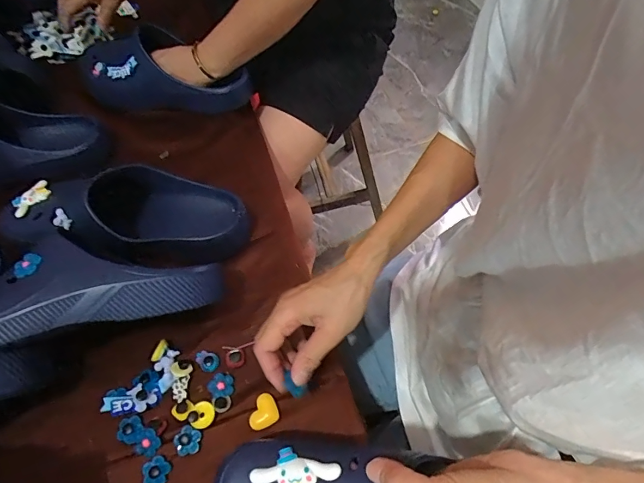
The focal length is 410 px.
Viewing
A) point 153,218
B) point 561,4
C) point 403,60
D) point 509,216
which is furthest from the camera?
point 403,60

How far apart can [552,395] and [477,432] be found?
174 mm

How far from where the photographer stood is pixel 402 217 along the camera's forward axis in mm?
396

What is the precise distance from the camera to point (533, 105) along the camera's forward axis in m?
0.262

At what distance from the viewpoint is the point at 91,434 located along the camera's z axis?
41.1 centimetres

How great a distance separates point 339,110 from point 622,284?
0.667 m

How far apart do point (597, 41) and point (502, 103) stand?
0.436 feet

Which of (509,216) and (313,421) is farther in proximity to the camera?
(313,421)

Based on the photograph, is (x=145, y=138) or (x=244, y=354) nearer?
(x=244, y=354)

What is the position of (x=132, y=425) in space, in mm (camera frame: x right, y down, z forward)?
(-186, 181, 404)

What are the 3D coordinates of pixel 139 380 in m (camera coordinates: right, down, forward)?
(-0.187, 0.143, 0.422)

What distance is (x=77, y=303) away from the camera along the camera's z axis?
1.221ft

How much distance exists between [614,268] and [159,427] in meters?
0.399

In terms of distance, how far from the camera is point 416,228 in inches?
16.38

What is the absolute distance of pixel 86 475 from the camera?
1.262 feet

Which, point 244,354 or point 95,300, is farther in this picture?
point 244,354

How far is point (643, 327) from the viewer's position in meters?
0.189

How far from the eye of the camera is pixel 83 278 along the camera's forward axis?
0.378 meters

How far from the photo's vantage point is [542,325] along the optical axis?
0.891 ft

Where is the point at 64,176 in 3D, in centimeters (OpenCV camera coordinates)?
(-38.1, -9.6, 60.7)

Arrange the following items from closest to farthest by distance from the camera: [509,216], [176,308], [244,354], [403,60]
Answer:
[509,216] → [176,308] → [244,354] → [403,60]

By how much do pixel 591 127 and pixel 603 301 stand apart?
0.297 feet

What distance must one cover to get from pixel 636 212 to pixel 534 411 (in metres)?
0.155
